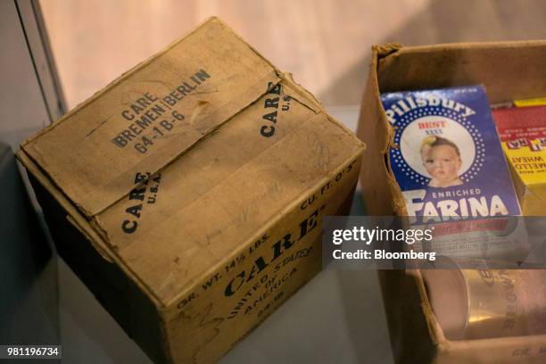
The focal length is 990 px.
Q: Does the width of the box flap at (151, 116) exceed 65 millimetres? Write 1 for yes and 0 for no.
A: 1
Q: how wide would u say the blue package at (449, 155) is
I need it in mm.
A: Approximately 124 millimetres.
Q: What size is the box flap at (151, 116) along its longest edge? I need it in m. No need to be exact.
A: Probably 0.24 metres.
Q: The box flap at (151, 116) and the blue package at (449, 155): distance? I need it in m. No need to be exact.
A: 0.34 metres
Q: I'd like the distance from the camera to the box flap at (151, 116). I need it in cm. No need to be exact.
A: Somewhere near 101 centimetres.
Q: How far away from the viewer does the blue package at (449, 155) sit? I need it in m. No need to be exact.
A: Depth: 1.12 metres.
